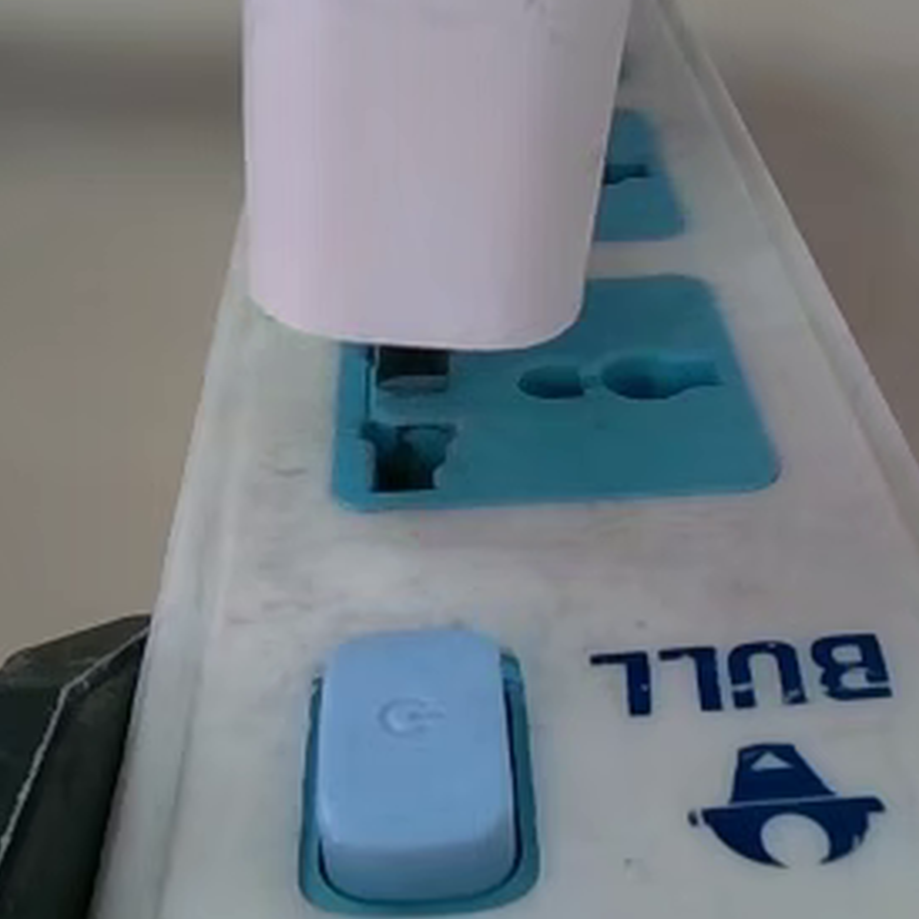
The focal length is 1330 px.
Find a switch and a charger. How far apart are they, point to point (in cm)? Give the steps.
Switch: pixel (404, 756), depth ≈ 7.2 cm
Charger: pixel (444, 15), depth ≈ 7.4 cm
Offset across the image ≈ 4.1 cm
Depth offset = 7.4 - 7.2 = 0.2 cm
Straight-line distance = √(offset across the image² + depth offset²) = √(4.1² + 0.2²) = 4.1 cm
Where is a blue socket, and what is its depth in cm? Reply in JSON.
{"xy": [555, 407], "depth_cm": 10.1}
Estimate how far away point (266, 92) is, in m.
0.081
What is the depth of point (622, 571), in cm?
8.7
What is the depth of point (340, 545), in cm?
9.0
